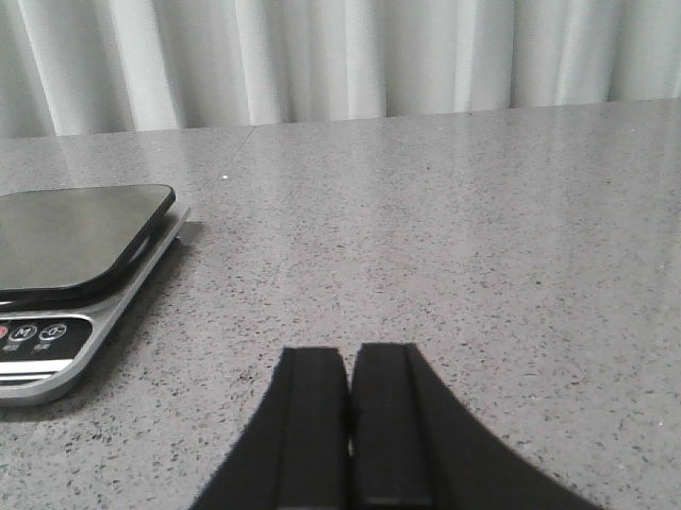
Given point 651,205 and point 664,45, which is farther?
point 664,45

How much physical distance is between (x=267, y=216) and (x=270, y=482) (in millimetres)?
359

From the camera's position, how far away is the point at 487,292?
0.302m

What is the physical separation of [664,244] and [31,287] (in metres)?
0.375

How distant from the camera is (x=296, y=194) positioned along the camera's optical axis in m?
0.460

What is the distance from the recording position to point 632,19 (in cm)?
65.8

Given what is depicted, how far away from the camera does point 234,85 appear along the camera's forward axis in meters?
0.705

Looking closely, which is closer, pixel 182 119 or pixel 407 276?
pixel 407 276

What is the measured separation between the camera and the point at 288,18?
26.57 inches

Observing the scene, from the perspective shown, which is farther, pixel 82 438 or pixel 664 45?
pixel 664 45

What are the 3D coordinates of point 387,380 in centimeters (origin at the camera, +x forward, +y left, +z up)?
(9.5, -0.9, -2.5)

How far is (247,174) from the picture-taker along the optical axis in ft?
1.692

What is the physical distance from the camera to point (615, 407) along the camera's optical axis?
0.221m

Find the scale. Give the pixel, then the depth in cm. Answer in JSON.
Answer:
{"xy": [75, 276], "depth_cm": 27.5}

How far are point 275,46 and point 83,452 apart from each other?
0.571 metres

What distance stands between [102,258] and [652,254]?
1.080 feet

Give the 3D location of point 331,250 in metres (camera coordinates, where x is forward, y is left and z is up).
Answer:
(0.360, 0.004, -0.005)

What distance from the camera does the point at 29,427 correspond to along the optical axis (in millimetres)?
229
